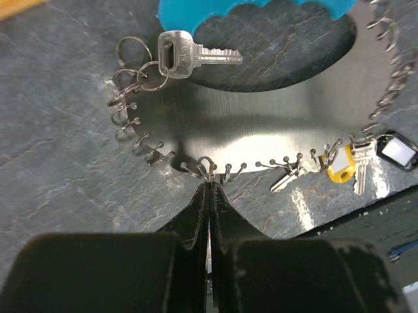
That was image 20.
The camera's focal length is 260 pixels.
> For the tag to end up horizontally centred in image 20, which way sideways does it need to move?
left
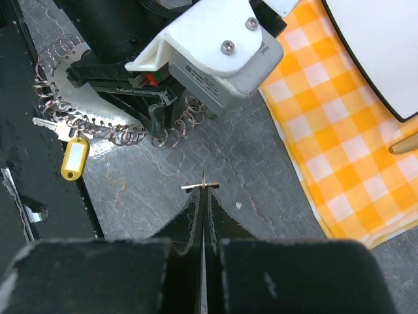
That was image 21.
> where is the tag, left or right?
left
